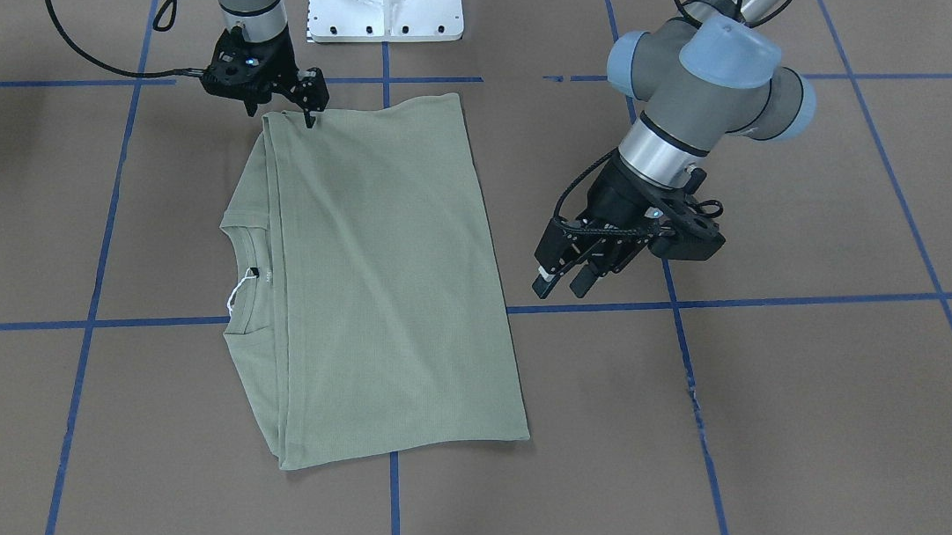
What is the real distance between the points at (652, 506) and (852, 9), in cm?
97.4
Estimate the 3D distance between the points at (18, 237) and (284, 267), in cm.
37.6
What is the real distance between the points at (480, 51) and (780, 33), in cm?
53.9
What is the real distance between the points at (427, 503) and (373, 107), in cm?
58.6
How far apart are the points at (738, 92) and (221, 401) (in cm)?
68.1
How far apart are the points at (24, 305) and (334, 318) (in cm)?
41.5
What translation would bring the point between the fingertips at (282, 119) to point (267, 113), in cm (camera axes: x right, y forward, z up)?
-2.8, 2.0, 1.2
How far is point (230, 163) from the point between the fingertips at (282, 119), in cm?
10.5
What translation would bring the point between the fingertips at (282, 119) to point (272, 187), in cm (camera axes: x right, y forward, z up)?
-1.1, -1.2, -10.4
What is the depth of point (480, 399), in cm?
77.2
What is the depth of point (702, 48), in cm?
53.2
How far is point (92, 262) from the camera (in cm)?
84.6
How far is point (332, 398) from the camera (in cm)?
77.6
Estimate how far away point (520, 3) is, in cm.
107.9
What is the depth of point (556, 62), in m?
1.02
